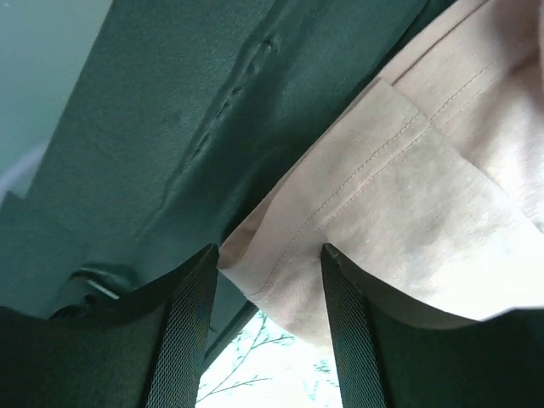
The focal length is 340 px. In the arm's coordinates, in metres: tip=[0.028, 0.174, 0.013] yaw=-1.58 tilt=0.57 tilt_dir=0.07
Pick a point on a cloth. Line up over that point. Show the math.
Cloth: at (422, 182)
Where the gripper would land: (269, 250)
Offset right in the picture ≈ 0.063 m
Offset up in the picture ≈ 0.033 m
Picture right, in the arm's axes = (cos(yaw), sin(yaw)) = (cos(-1.58), sin(-1.58)) = (-0.009, -1.000)
Picture up, in the arm's axes = (-sin(yaw), cos(yaw)) = (1.000, -0.009)
Move = offset right · picture right + offset up · picture up = 0.063 · (-0.009, -1.000) + 0.033 · (1.000, -0.009) = (0.032, -0.063) m
Target = tip + move = (0.028, 0.174) + (0.032, -0.063) = (0.060, 0.111) m
Length of the move = √(0.032² + (-0.063)²) = 0.071 m
Lined up before moving (within 0.02 m)? 0.071 ≥ 0.02, so no
